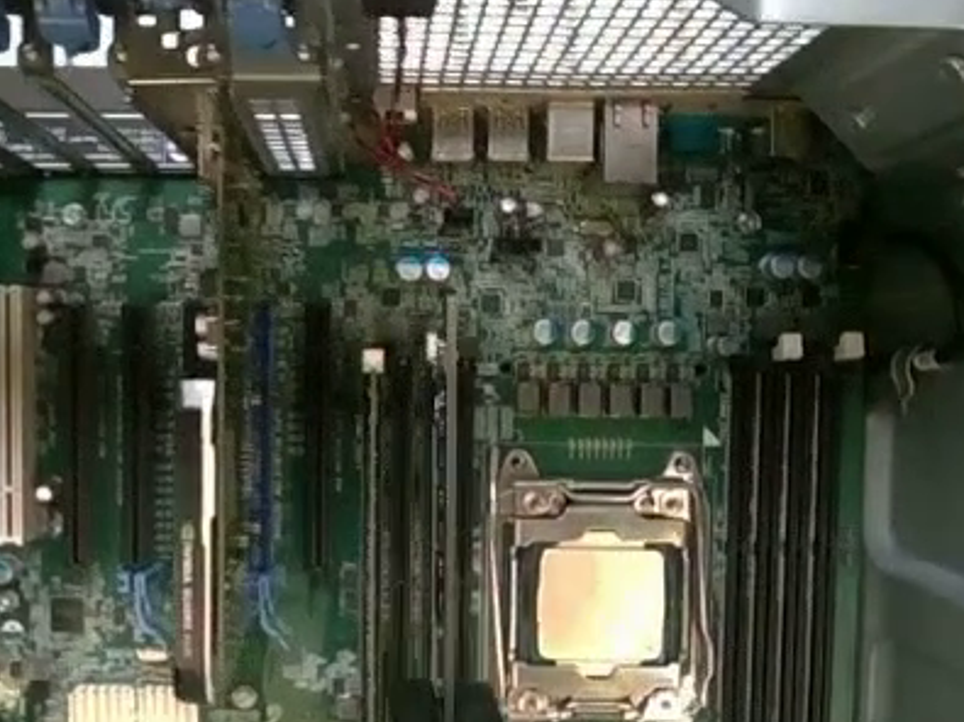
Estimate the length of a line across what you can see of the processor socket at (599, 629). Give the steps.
Physical span ≈ 8.0 cm
Edges: (599, 484), (599, 715)
Span in the image = 715 - 484 = 231 px
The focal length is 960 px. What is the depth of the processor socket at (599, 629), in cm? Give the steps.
Depth = focal length * physical span / span in the image = 960 * 8.0 / 231 = 33.2 cm
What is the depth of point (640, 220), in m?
0.324
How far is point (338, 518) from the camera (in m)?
0.329
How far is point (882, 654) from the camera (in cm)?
31.8
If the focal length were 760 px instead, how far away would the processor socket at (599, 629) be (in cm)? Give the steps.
Depth = focal length * physical span / span in the image = 760 * 8.0 / 231 = 26.3 cm
